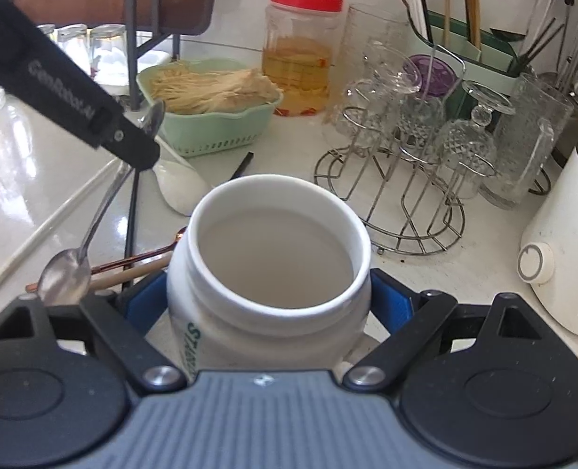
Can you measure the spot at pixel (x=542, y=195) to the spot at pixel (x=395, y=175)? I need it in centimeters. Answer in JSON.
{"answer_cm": 26.3}
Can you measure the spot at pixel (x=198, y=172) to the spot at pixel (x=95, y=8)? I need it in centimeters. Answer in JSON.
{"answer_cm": 32.2}
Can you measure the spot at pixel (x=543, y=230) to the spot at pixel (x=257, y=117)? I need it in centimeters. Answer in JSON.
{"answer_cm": 31.2}
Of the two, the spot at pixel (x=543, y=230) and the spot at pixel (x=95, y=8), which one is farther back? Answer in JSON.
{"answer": "spot at pixel (x=95, y=8)"}
